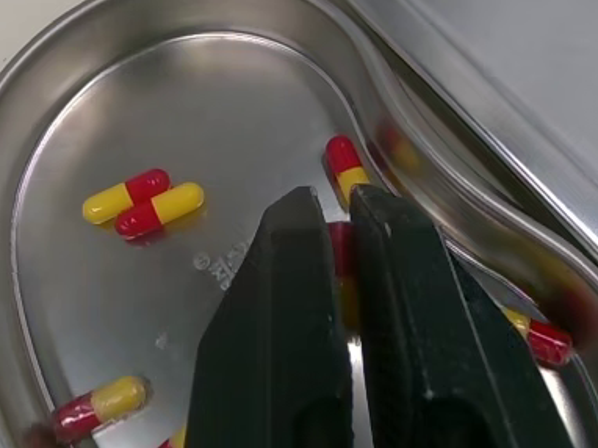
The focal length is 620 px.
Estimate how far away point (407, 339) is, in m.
0.065
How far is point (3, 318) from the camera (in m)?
0.132
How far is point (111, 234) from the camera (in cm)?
15.3
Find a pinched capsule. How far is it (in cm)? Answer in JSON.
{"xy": [110, 202], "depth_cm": 15.3}
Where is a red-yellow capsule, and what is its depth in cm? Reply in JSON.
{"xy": [113, 401], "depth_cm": 13.3}
